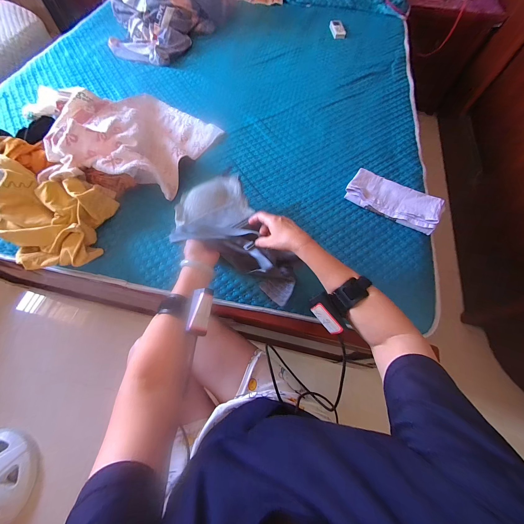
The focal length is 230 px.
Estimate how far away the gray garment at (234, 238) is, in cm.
49.9
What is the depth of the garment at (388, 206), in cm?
61.5
